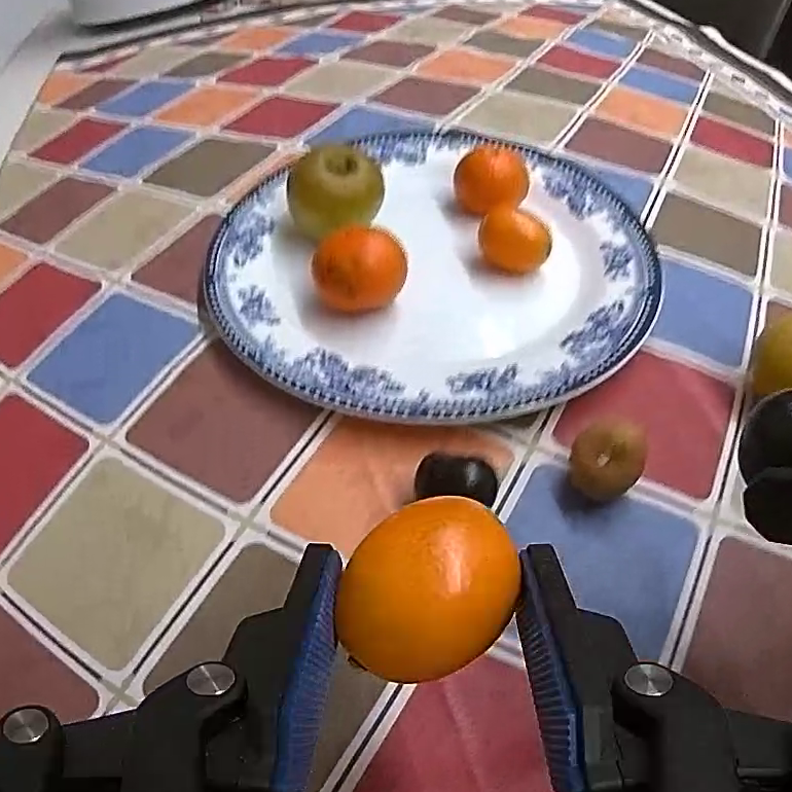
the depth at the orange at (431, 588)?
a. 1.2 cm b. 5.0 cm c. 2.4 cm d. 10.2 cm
d.
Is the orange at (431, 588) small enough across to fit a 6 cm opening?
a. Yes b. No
a.
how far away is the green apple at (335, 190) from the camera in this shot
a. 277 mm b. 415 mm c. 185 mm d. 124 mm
a.
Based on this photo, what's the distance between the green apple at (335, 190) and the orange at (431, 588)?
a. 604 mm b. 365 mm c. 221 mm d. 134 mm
c.
